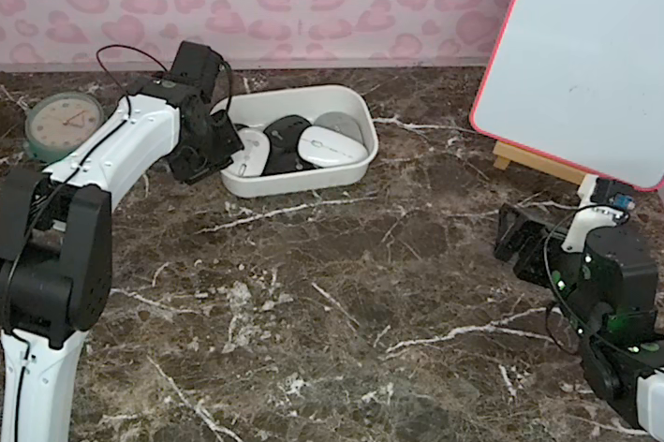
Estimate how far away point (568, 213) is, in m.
1.04
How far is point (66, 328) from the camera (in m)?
0.59
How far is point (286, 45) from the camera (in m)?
1.25
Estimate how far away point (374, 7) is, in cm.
118.1
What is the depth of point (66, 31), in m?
1.22
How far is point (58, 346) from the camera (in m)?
0.59
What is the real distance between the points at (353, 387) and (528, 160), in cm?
42.5
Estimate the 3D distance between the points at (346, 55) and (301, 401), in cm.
61.9
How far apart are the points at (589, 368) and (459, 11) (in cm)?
68.1
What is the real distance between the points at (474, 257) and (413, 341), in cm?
16.2
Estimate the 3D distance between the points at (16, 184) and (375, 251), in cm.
56.3
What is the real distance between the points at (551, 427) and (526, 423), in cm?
2.9
